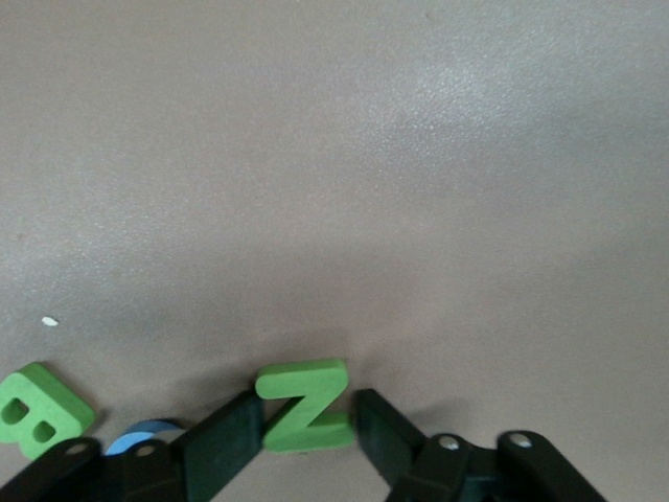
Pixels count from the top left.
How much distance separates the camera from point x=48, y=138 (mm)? roughly 134 mm
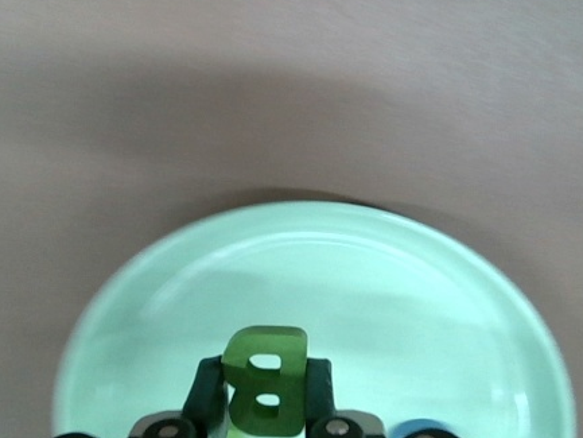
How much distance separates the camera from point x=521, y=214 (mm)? roughly 199 mm
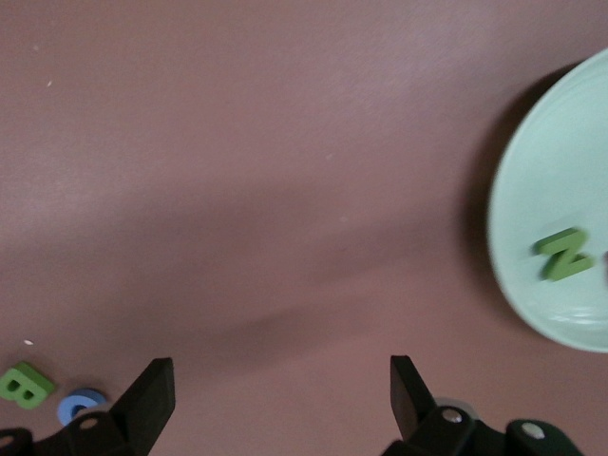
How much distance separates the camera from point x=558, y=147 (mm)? roughly 235 mm
